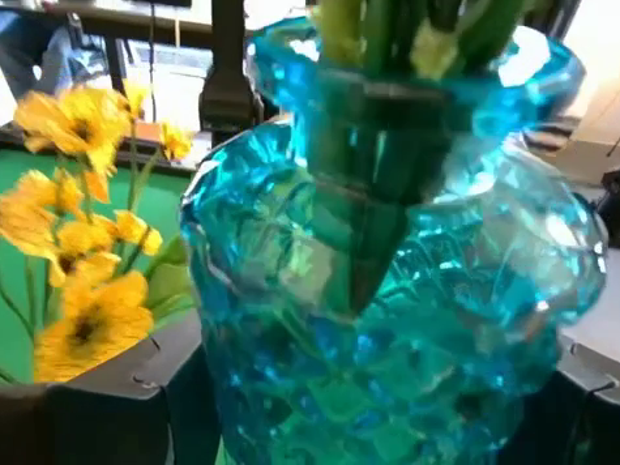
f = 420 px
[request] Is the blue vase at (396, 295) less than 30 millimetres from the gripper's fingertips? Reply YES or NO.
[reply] NO.
